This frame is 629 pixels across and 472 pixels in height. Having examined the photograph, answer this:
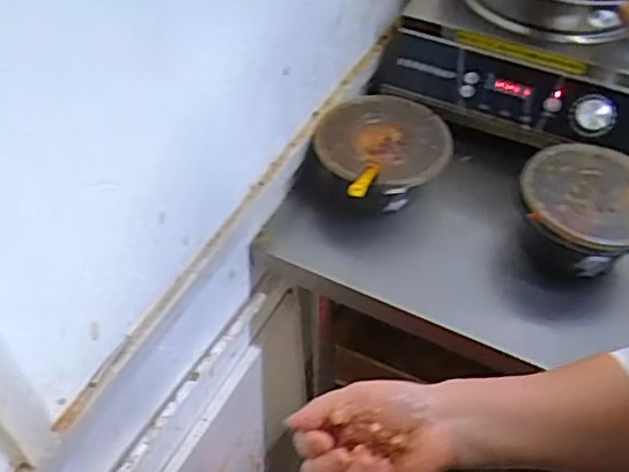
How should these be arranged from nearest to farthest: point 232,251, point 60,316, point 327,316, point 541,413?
point 541,413
point 60,316
point 232,251
point 327,316

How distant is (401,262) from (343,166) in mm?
176

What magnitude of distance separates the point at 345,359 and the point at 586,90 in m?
0.62

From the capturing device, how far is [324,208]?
0.85 metres

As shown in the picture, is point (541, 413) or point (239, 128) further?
point (239, 128)

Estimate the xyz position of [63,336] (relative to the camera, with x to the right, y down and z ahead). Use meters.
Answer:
(-0.210, 0.084, 0.571)

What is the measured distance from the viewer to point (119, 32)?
1.994 feet

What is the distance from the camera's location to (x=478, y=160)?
35.93 inches

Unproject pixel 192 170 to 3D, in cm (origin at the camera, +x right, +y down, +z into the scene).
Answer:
(-14.2, -7.6, 79.3)

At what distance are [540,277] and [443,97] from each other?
0.27 metres

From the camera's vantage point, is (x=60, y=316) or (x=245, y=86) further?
(x=245, y=86)

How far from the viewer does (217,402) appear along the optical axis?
35.39 inches

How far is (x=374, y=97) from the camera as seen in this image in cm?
88.4

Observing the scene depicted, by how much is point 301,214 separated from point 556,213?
308 millimetres

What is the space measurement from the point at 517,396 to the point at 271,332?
597 mm

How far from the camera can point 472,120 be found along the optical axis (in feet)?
2.91

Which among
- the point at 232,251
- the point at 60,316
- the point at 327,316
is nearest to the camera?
the point at 60,316

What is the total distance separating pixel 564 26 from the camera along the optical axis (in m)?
0.84

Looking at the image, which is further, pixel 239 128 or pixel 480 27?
pixel 480 27

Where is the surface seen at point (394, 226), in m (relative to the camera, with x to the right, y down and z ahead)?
(0.104, -0.013, 0.864)

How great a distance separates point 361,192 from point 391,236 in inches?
6.03

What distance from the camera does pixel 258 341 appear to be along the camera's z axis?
1021 millimetres

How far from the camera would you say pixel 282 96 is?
2.546ft
